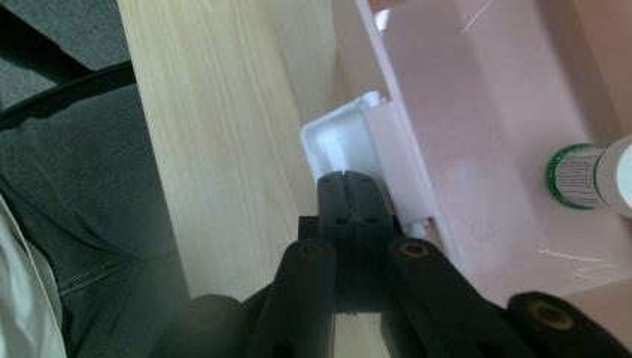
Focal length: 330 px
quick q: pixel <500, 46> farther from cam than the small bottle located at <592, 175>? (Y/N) Y
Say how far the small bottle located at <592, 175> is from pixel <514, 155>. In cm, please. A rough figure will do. 4 centimeters
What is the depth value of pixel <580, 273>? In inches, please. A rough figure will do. 8 inches
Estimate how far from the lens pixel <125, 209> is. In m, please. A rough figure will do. 0.31 meters
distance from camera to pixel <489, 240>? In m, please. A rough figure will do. 0.20 meters
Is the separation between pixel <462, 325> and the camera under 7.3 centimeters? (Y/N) Y
